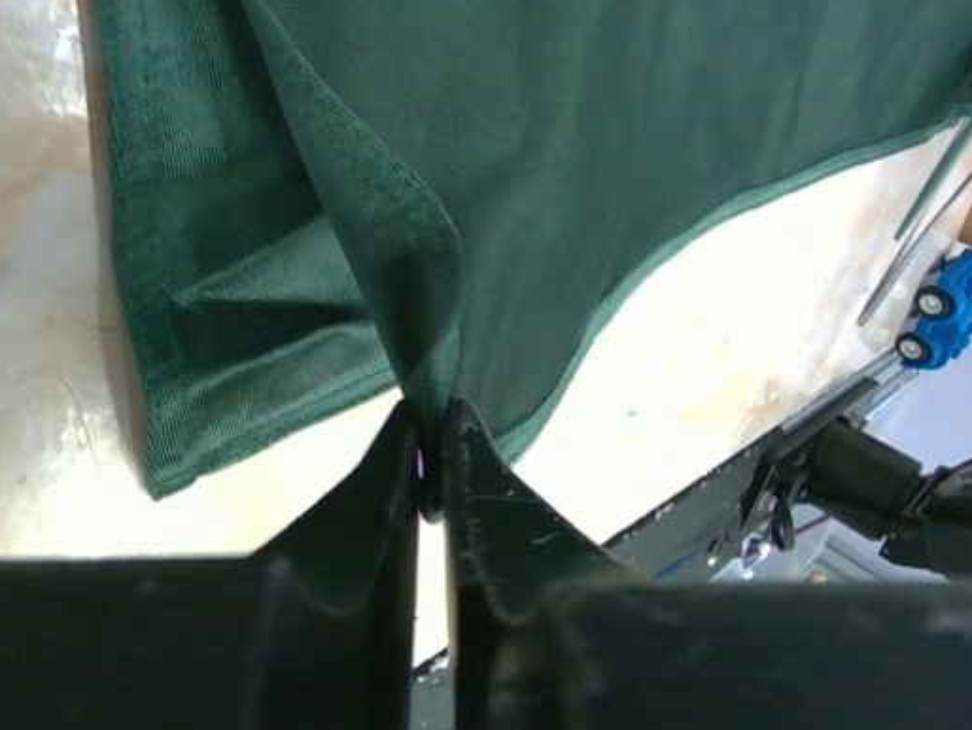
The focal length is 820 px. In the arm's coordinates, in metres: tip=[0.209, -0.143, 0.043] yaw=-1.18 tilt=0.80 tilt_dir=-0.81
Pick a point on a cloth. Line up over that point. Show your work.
Cloth: pixel (471, 69)
Spot straight below the gripper: (327, 344)
Offset right in the image ≈ 0.040 m
Offset up in the image ≈ 0.048 m
Image right, in the arm's axes = (cos(yaw), sin(yaw)) = (cos(-1.18), sin(-1.18)) = (0.381, -0.925)
Image up, in the arm's axes = (-sin(yaw), cos(yaw)) = (0.925, 0.381)
Move = offset right * image right + offset up * image up = 0.040 * (0.381, -0.925) + 0.048 * (0.925, 0.381) = (0.060, -0.019) m
Target = tip + move = (0.209, -0.143) + (0.060, -0.019) = (0.269, -0.162) m
Length of the move = sqrt(0.060^2 + (-0.019)^2) = 0.063 m
Lined up already (within 0.02 m)? 0.063 >= 0.02, so no
